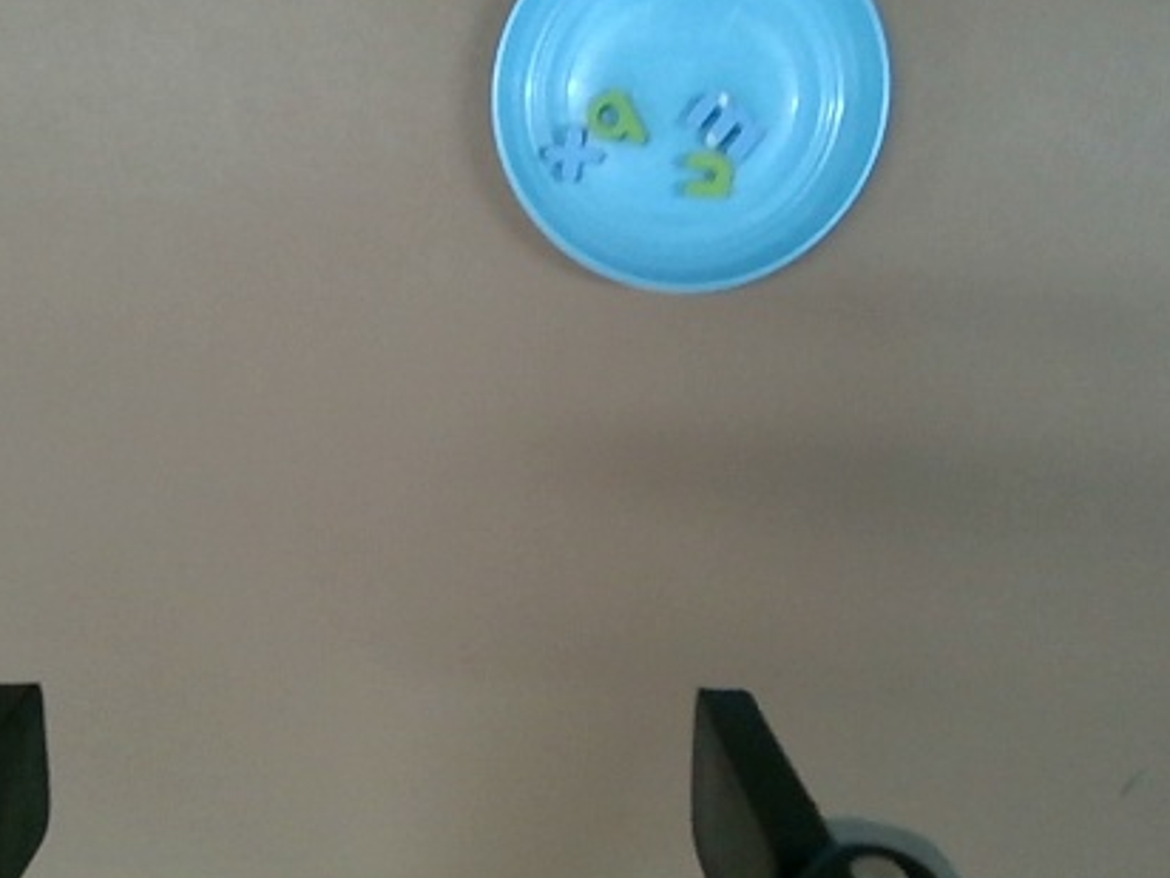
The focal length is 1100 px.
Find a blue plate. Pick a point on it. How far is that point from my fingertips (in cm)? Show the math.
Where the fingertips would meet: pixel (368, 752), depth ~ 16.4 cm
Blue plate: pixel (691, 80), depth ~ 57.8 cm
Forward = object depth - fingertip depth = 57.8 - 16.4 = 41.4 cm
Right of the fingertips ~ 14.4 cm
Down from the fingertips ~ -19.6 cm
Straight-line distance = sqrt(forward**2 + right**2 + down**2) = sqrt(41.4**2 + 14.4**2 + (-19.6)**2) = 48.0 cm
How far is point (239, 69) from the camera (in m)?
0.601
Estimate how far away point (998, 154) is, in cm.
57.5
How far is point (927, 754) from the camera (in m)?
0.633
